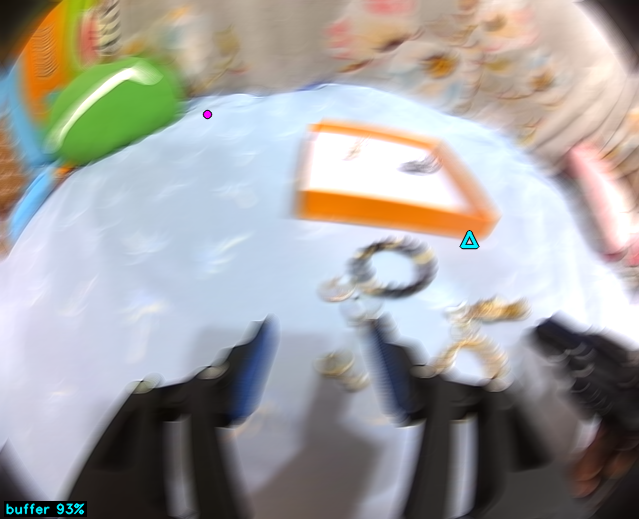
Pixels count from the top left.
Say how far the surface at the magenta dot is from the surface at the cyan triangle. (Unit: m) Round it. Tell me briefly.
Around 0.48 m, point to point.
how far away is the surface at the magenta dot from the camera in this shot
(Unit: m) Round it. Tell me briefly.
Close to 0.38 m.
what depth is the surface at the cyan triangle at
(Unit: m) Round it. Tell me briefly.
The camera is 0.24 m from the surface at the cyan triangle.
